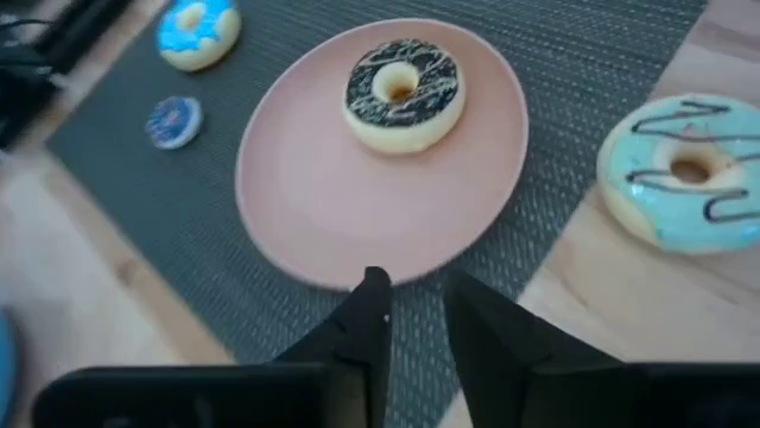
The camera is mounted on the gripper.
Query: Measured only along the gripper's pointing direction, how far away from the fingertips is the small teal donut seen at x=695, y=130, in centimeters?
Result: The forward offset of the small teal donut seen at x=695, y=130 from the gripper's fingertips along the tool axis is 10 centimeters.
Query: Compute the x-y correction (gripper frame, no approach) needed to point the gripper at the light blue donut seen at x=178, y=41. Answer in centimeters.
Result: Aligning the claw with the light blue donut seen at x=178, y=41 in the gripper's frame takes 20 centimeters to the left and 8 centimeters up.
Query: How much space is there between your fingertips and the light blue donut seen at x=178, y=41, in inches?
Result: The straight-line distance between the gripper tips and the light blue donut seen at x=178, y=41 is 15 inches.
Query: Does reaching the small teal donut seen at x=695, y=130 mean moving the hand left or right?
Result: The side of the gripper that the small teal donut seen at x=695, y=130 is on is the right.
